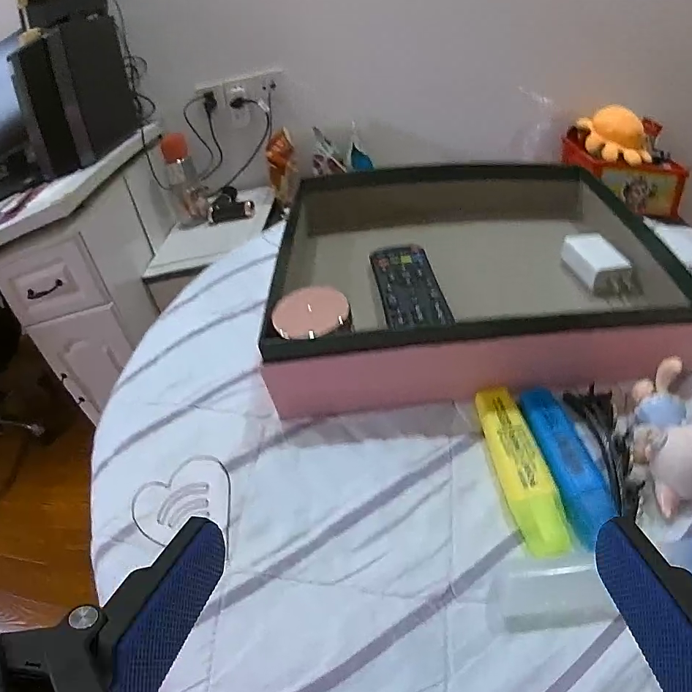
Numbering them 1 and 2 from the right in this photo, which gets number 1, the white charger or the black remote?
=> the white charger
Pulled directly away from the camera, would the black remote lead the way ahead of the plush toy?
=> yes
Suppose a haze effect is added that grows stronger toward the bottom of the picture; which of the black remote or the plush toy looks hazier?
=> the plush toy
